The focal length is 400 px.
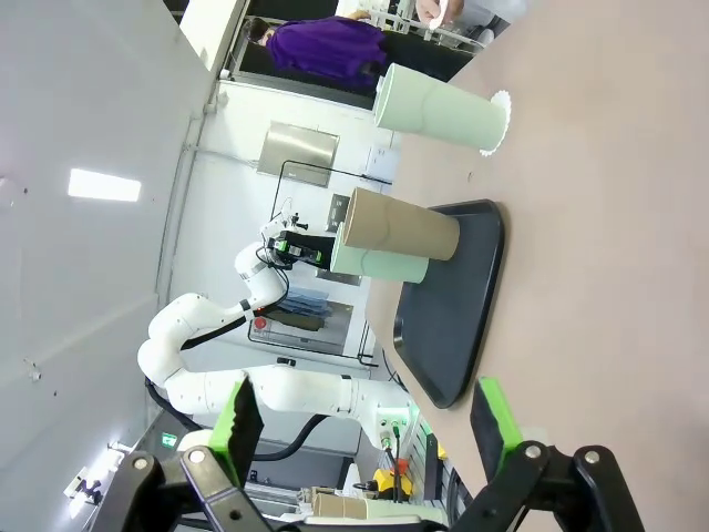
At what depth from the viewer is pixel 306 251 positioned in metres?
1.043

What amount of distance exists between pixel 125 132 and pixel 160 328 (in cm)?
226.1

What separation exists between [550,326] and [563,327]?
1.9cm

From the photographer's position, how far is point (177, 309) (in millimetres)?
1013

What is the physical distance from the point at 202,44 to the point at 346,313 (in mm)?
3351

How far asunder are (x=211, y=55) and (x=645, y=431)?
4.534 metres

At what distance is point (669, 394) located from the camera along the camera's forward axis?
17.8 cm

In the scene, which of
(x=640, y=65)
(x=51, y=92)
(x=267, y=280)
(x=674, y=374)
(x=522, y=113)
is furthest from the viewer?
(x=51, y=92)

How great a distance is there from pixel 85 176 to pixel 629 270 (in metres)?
2.779

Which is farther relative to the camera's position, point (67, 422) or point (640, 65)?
point (67, 422)

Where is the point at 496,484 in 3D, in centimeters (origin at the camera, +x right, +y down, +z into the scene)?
(3.0, 4.6, 7.8)

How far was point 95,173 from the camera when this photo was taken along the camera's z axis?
2.225 metres

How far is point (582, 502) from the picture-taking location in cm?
8.0

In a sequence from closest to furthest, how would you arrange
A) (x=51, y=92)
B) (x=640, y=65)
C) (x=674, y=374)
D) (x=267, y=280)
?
(x=674, y=374) < (x=640, y=65) < (x=267, y=280) < (x=51, y=92)

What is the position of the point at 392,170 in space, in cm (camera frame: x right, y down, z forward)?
(33.8, -115.1, 421.0)

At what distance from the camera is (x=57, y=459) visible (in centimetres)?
206.2

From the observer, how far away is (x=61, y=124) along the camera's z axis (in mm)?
1686

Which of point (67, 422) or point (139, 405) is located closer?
point (67, 422)

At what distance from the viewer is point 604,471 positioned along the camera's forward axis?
0.255 feet

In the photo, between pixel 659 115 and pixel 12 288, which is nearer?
pixel 659 115

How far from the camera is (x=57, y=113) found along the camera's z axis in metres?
1.614

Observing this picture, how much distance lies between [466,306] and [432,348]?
0.372ft

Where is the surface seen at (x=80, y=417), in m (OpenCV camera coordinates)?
(-2.168, 1.079, 2.442)
